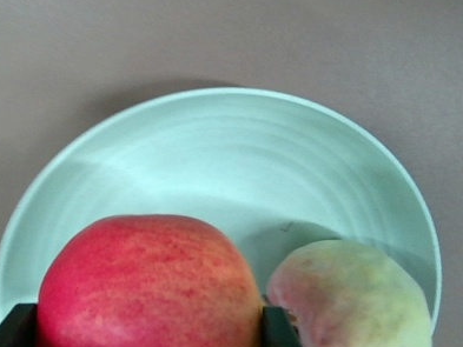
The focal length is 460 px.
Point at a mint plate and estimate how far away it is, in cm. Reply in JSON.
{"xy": [192, 157], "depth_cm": 22.9}
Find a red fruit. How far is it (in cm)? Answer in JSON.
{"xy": [147, 325], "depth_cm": 12.3}
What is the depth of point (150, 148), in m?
0.224
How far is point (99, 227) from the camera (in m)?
0.149
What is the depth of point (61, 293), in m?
0.133
